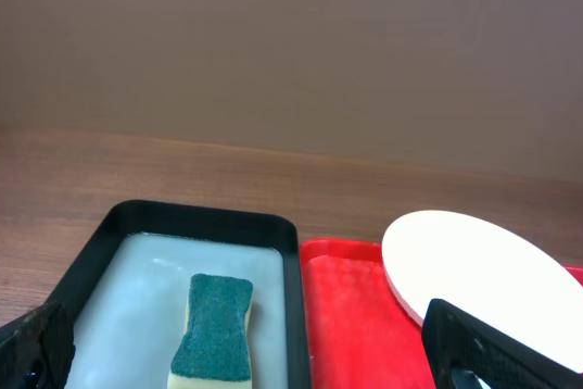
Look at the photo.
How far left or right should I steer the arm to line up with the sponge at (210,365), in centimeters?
Left by 2.5 centimeters.
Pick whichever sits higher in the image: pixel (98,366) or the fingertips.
The fingertips.
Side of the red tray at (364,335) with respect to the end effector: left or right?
Right.
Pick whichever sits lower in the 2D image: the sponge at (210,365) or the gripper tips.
The sponge at (210,365).
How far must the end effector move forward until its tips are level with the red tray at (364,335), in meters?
Roughly 0.145 meters.
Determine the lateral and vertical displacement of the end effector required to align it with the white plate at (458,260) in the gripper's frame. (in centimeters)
Right by 22.6 centimeters, down by 15.7 centimeters.
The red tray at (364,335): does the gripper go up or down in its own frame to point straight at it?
Down.
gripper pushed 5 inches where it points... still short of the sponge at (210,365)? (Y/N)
N.
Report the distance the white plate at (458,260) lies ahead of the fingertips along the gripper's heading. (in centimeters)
Roughly 23.7 centimeters.
